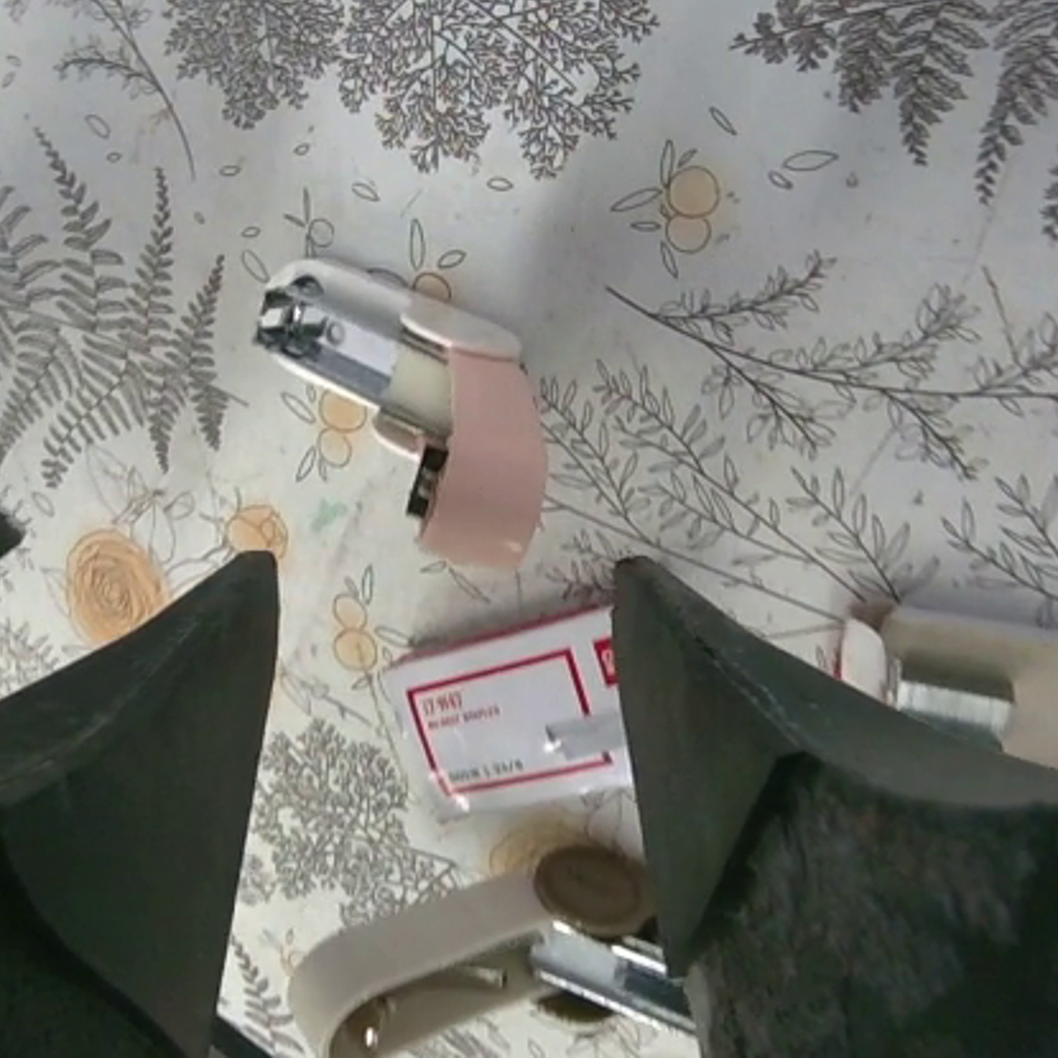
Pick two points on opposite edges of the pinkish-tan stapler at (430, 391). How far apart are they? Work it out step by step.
True size ≈ 3.5 cm
Edge pixels: (378, 434), (507, 330)
Size in the image = √((507 - 378)² + (434 - 330)²) = 166 px
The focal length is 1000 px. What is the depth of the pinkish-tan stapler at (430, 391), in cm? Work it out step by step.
Depth = focal length × true size / size in the image = 1000 × 3.5 / 166 = 21.1 cm
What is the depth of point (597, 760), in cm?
20.9
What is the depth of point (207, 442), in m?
0.259
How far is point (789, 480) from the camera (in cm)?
19.6
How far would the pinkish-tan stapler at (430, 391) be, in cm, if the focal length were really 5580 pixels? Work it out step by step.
Depth = focal length × true size / size in the image = 5580 × 3.5 / 166 = 117.7 cm
